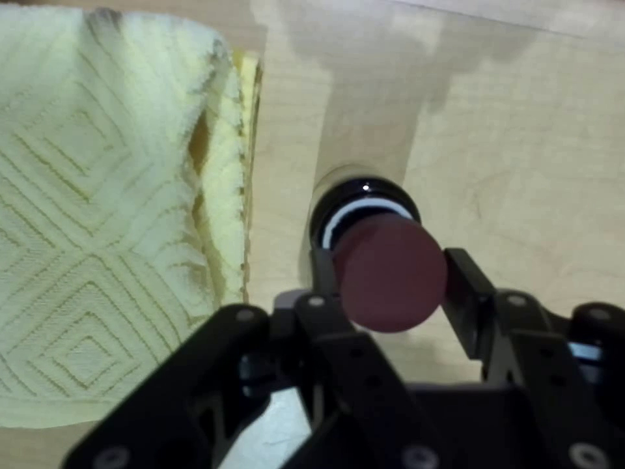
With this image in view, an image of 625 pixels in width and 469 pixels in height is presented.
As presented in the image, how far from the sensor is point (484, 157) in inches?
9.98

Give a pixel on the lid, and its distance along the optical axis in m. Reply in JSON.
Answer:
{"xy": [393, 280], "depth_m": 0.161}

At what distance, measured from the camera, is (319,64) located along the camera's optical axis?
243 mm

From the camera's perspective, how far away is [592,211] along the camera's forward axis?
10.24 inches

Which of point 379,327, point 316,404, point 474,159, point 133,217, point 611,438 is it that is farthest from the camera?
point 474,159

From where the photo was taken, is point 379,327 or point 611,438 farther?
point 379,327

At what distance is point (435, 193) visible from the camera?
0.258 metres

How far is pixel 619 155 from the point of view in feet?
0.831

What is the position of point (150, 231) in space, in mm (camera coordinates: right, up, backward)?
(-73, 1, -213)

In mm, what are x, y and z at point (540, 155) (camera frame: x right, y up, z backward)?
(120, 42, -253)

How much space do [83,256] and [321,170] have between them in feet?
0.415

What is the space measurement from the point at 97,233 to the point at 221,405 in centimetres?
15.4

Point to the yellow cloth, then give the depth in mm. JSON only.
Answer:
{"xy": [68, 228], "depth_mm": 223}

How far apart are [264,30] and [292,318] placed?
0.169 m

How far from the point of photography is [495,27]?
0.239 m

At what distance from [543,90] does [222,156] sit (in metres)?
0.165

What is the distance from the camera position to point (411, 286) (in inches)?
6.36

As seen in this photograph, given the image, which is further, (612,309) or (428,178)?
(428,178)

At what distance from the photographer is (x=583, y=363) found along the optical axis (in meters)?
0.116
